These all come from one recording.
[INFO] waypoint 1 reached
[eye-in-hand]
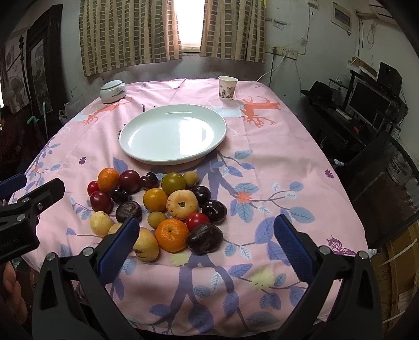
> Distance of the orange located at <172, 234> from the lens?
The orange located at <172, 234> sits about 185 millimeters away.
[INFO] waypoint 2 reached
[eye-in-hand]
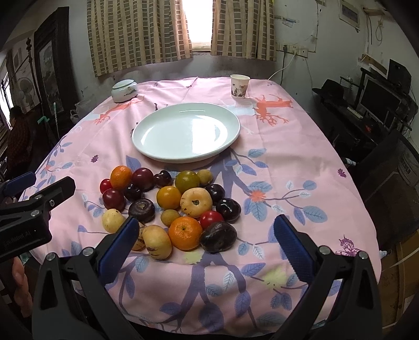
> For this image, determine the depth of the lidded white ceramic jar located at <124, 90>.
Roughly 587 millimeters from the viewpoint.
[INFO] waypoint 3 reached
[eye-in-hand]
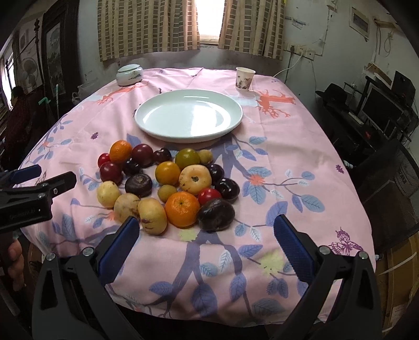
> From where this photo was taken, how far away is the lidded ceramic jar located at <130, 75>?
Roughly 566 millimeters.
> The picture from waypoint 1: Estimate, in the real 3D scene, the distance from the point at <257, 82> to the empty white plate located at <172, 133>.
~612 millimeters
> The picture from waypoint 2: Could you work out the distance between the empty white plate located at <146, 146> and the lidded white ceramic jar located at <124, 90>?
Looks like 450 millimeters.
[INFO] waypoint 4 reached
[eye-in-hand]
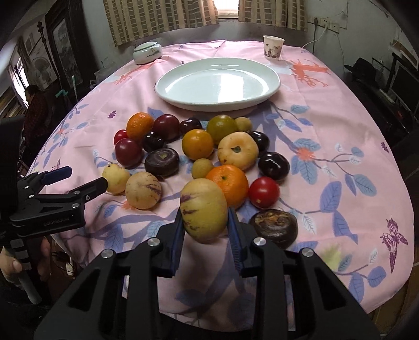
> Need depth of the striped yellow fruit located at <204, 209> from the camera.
104 millimeters, roughly.
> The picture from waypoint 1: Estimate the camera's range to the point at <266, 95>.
Depth: 586 millimeters.
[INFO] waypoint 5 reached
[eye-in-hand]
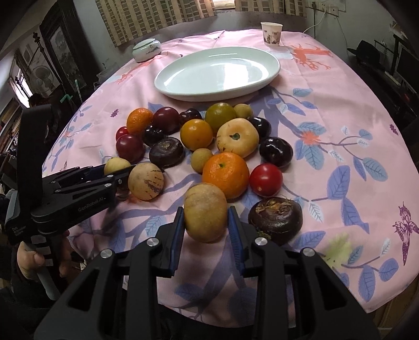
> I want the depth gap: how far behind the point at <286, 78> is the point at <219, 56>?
My estimate is 85 millimeters.
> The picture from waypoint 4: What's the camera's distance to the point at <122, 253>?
The point at <122, 253> sits about 69 millimeters away.
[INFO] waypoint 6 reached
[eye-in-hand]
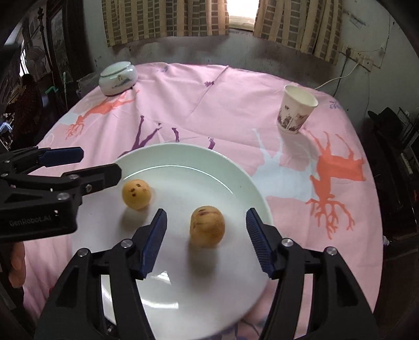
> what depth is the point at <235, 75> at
Estimated at 432 millimeters.
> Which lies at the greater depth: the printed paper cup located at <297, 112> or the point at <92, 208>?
The printed paper cup located at <297, 112> is deeper.
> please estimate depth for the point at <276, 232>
Roughly 86 millimeters from the viewpoint.
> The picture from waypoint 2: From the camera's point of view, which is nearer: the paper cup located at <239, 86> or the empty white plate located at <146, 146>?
Going with the empty white plate.
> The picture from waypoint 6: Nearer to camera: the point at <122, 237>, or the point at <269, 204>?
The point at <122, 237> is the nearer one.
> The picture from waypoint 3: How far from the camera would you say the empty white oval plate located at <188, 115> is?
Roughly 382 millimeters.
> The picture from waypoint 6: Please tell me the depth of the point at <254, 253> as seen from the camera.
It's roughly 159 millimeters from the lens.
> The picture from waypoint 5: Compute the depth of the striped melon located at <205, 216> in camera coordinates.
Looks like 105 millimeters.
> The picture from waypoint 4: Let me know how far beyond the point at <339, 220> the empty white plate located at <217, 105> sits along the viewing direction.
Estimated 90 millimeters.
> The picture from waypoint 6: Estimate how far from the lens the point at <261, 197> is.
I'd estimate 180 millimeters.
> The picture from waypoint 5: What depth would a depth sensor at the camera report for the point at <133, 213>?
Maybe 146 millimeters.
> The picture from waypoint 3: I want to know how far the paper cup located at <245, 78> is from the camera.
Depth: 500 millimeters.
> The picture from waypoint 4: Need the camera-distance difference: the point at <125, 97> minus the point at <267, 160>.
by 190 millimeters
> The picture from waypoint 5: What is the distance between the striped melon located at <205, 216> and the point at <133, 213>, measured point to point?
roughly 85 millimeters
